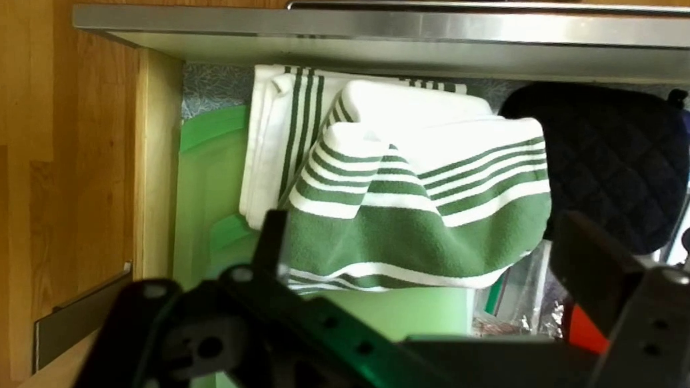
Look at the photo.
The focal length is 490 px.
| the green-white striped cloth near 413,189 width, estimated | 0.261 metres. |
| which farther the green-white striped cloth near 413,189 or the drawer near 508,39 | The green-white striped cloth. |
